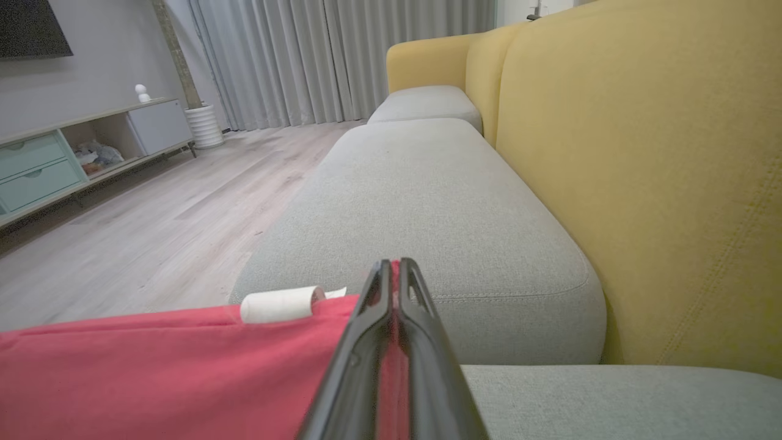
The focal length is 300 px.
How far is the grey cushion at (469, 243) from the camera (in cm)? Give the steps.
Physical span ≈ 57.5 cm
Edges: (296, 197), (596, 277)
Span in the image = √((596 − 296)² + (277 − 197)²) = 310 px
Distance = focal length × physical span ÷ span in the image = 300 × 57.5 ÷ 310 = 55.6 cm
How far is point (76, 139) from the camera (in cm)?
192.1
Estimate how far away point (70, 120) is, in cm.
169.5
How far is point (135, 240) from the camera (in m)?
1.379
